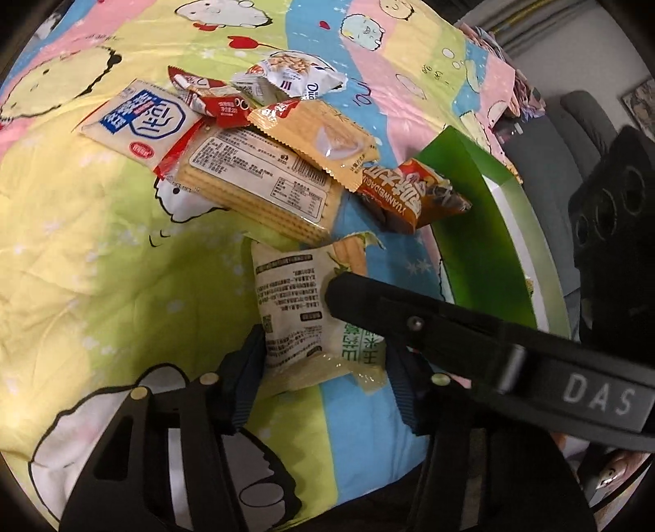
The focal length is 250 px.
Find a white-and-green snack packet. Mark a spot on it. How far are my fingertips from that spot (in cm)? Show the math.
Where the fingertips would meet: at (327, 332), depth ≈ 13.1 cm
White-and-green snack packet: at (295, 310), depth ≈ 10.1 cm
Ahead = object depth − fingertip depth = 10.1 − 13.1 = -3.0 cm
Right of the fingertips ≈ -1.3 cm
Down from the fingertips ≈ -1.7 cm
Straight-line distance = √(ahead² + right² + down²) = √((-3.0)² + (-1.3)² + (-1.7)²) = 3.7 cm
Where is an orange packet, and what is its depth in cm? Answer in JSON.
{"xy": [409, 192], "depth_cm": 14.7}
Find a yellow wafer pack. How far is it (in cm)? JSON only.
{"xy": [315, 135], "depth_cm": 13.9}
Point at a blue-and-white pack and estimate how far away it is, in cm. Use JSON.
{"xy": [138, 122], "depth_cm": 10.6}
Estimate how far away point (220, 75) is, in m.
0.16
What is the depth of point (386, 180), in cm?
15.6
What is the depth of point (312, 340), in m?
0.10
